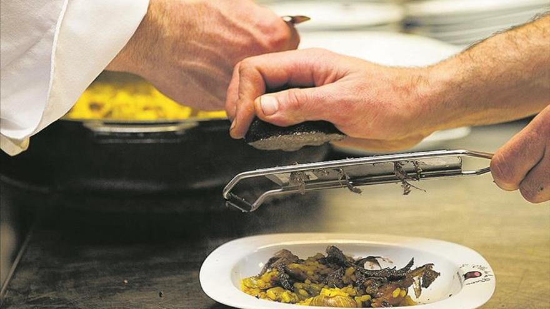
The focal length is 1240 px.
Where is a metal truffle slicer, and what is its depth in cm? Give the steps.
Position in the image: (347, 176)
Edges: (223, 191), (491, 157)
Apparent size = √((491 − 223)² + (191 − 157)²) = 270 px
True size ≈ 18.5 cm
Distance = focal length × true size ÷ apparent size = 1240 × 18.5 ÷ 270 = 85.0 cm
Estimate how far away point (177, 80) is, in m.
0.999
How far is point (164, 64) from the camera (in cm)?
98.4
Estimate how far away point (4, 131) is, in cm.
89.6
